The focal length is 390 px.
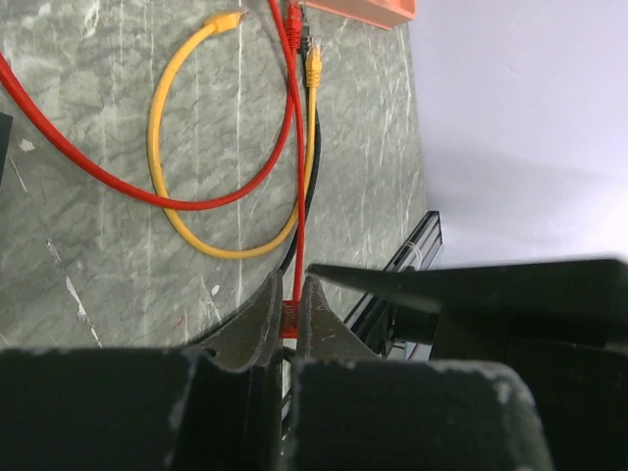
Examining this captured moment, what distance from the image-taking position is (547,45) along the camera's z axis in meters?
0.56

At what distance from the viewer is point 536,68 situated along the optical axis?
0.58 m

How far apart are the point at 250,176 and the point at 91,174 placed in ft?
0.43

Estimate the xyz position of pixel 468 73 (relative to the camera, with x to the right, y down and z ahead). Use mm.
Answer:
(257, -272, 628)

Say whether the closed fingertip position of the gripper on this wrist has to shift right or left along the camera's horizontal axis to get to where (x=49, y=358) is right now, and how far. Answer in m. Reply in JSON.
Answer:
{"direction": "left", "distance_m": 0.018}

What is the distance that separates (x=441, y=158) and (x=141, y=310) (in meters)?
0.62

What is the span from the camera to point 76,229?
0.19m

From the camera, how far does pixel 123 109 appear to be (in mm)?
213

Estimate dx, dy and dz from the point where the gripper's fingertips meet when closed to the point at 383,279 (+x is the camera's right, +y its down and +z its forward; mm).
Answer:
(36, 0, 13)

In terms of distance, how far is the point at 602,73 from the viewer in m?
0.54

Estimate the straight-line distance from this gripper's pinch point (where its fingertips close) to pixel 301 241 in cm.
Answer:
20.1

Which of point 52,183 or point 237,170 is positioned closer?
point 52,183

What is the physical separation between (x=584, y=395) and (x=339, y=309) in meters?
0.32

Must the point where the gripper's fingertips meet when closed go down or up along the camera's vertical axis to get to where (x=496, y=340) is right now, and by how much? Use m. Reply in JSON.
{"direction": "down", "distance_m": 0.023}

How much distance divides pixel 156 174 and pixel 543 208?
658 mm

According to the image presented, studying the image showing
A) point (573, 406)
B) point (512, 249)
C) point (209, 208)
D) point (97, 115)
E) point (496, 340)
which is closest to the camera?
point (573, 406)

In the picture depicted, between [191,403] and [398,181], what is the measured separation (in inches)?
22.50

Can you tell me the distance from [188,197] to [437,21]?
1.858 ft

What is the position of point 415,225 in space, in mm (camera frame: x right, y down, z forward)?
(176, -22, 656)

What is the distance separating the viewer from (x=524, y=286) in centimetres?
13.5

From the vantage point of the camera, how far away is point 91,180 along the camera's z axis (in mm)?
200

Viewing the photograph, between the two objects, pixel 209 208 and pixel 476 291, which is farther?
pixel 209 208

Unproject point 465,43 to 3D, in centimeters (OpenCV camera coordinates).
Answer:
(24.6, -31.3, 61.3)

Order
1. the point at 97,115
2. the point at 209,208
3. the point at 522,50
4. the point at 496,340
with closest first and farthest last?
1. the point at 496,340
2. the point at 97,115
3. the point at 209,208
4. the point at 522,50

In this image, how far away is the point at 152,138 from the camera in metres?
0.22

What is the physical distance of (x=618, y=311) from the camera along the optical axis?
112mm

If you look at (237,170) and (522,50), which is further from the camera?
(522,50)
